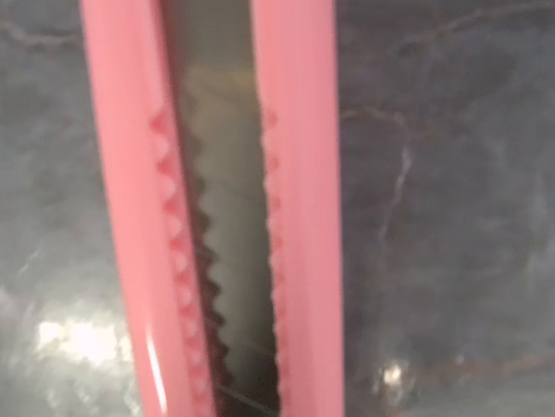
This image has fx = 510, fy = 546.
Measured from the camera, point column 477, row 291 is 9 cm away.
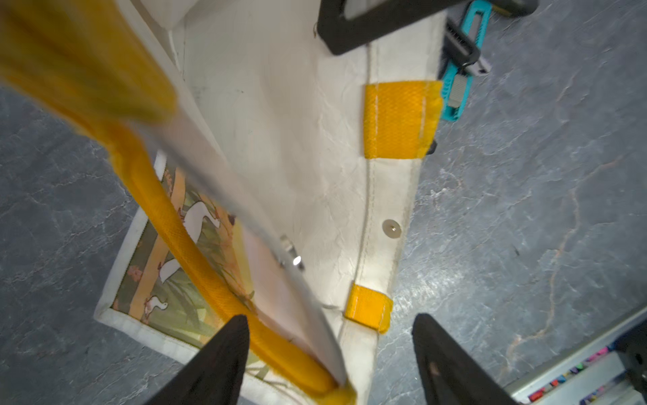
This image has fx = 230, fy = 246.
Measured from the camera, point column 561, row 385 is 24 cm away.
